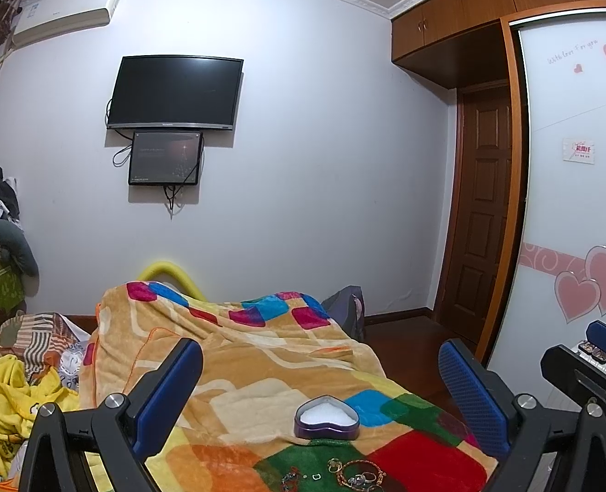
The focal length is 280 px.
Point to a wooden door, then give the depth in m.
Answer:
[481,222], 1.781 m

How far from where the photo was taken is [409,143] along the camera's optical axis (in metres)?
1.92

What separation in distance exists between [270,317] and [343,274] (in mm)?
1049

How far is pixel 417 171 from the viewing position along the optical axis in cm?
199.0

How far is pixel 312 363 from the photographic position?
1.951ft

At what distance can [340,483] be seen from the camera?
26.7 centimetres

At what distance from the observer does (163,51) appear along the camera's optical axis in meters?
1.22

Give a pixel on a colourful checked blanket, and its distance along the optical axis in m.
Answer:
(274,369), 0.536 m

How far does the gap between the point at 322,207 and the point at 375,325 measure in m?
1.03

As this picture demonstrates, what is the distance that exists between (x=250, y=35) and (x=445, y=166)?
5.903 feet

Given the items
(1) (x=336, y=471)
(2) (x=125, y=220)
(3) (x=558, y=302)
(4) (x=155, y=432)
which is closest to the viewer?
(4) (x=155, y=432)

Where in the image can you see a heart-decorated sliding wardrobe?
(596,195)

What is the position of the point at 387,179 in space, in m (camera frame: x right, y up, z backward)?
(0.592, 0.477, -1.902)

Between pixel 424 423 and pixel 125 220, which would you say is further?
pixel 125 220

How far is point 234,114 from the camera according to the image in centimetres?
140.2

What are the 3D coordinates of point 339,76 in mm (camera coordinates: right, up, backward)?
(225, 1133, -1624)

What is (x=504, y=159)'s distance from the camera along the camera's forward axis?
1.55 metres

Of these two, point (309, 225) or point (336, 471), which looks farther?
point (309, 225)

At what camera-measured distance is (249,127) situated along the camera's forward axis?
1.51 meters

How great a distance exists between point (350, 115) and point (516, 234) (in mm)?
1250
